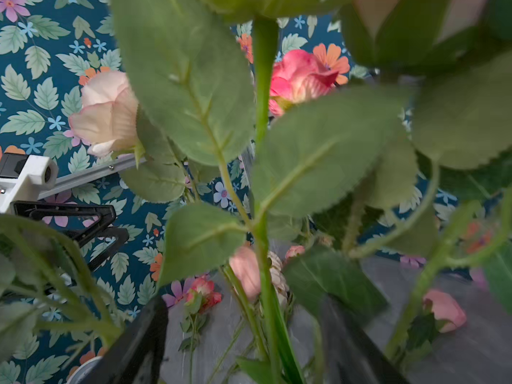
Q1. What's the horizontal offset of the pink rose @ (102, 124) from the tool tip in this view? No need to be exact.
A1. 4 inches to the left.

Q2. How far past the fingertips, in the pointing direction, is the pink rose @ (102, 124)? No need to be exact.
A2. 5 inches.

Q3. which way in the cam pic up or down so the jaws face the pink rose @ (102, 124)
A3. Up.

